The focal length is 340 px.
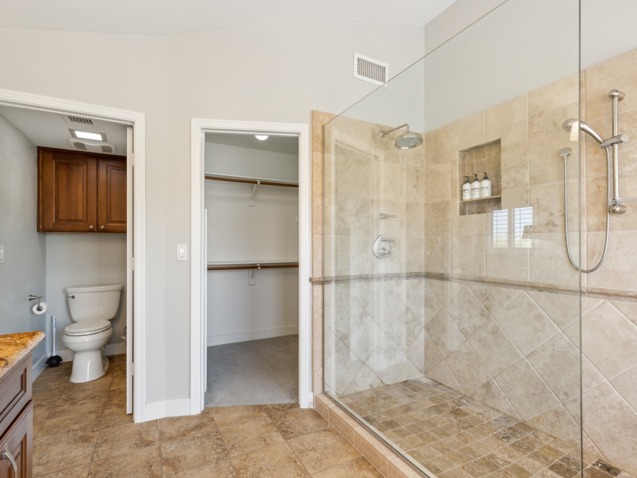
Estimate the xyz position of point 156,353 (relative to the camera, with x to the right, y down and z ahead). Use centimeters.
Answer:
(-104, 74, 222)

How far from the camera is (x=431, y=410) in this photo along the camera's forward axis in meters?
1.69

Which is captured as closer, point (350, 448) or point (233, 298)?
point (350, 448)

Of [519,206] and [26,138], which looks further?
[26,138]

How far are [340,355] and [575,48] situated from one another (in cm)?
196

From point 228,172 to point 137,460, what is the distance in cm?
274

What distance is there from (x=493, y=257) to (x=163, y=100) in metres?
2.13

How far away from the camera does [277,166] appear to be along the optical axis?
13.4ft

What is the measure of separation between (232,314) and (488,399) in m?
2.92

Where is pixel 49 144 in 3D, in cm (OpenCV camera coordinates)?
(-231, -81, 298)

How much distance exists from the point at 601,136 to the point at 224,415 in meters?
2.66

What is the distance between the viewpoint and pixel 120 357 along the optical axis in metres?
3.35

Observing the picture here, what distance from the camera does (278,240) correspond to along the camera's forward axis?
4117 millimetres

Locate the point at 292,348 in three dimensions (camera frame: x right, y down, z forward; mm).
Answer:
(-274, 1173, 3647)

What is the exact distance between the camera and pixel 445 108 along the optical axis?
66.8 inches

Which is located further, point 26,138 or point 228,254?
point 228,254

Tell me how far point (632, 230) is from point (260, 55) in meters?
2.32

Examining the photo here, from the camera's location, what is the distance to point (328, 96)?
7.96ft

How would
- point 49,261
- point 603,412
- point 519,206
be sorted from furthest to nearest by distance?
point 49,261, point 603,412, point 519,206

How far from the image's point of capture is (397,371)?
1970 mm

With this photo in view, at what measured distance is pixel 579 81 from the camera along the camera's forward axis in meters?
1.17

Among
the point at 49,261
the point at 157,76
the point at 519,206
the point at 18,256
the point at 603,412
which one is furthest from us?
the point at 49,261

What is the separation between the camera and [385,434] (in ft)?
5.83
